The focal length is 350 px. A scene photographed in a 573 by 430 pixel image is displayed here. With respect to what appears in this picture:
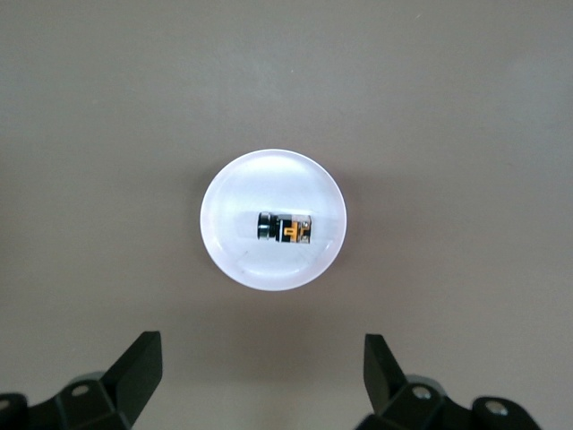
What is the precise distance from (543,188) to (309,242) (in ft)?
1.038

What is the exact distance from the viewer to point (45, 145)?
1.395 ft

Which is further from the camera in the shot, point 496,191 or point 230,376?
point 230,376

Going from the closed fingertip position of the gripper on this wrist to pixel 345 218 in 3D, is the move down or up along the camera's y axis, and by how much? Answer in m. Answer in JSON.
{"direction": "up", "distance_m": 0.058}

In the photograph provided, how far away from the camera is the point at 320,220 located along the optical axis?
0.449 metres

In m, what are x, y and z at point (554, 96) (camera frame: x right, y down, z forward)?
(0.328, -0.148, 0.424)

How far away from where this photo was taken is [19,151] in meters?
0.426

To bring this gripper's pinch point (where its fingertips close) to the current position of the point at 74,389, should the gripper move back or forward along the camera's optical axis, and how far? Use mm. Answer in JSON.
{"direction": "back", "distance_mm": 56}

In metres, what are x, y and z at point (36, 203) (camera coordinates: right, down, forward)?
(-0.325, -0.016, 0.441)

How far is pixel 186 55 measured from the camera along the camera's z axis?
406mm

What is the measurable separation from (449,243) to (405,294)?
9.2 centimetres

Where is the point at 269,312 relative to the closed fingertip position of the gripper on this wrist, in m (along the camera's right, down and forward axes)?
(-0.016, 0.073, 0.318)

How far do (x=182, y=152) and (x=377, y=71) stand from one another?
258mm

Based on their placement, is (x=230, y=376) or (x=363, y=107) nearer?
(x=363, y=107)

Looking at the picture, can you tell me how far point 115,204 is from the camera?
0.444 meters

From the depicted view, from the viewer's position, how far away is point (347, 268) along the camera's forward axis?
47.0 cm

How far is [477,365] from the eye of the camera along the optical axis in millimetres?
506

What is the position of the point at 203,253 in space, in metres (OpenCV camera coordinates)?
(-0.113, 0.049, 0.461)

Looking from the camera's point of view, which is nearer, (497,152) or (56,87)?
(56,87)

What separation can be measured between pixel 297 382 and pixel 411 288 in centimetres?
21.5

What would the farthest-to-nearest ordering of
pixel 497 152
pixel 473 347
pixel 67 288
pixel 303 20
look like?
1. pixel 473 347
2. pixel 67 288
3. pixel 497 152
4. pixel 303 20

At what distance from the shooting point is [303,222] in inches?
16.68

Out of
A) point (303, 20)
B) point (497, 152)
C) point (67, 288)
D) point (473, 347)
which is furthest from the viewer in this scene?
point (473, 347)

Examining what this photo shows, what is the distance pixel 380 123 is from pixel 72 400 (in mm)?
408

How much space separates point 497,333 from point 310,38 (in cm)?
47.7

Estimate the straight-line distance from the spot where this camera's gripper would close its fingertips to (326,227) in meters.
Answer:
0.296

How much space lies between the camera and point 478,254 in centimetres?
46.9
